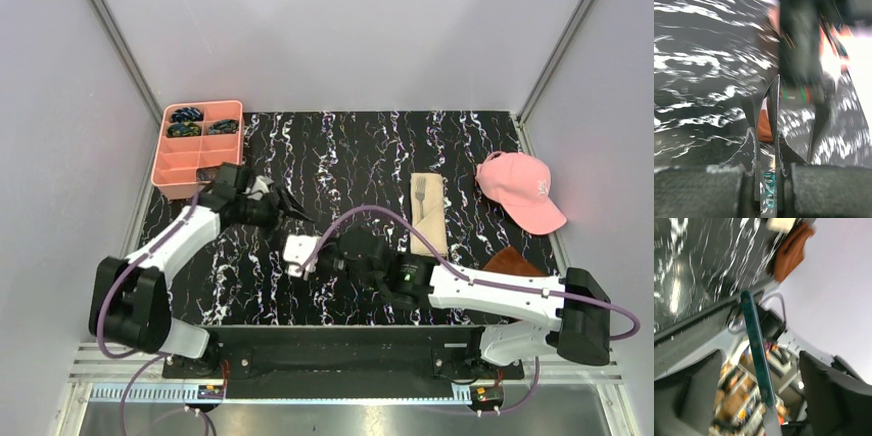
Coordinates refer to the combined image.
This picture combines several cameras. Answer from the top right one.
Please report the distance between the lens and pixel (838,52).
60.1 cm
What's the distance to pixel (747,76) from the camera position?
44.9 cm
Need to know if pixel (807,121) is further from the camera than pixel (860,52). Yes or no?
no
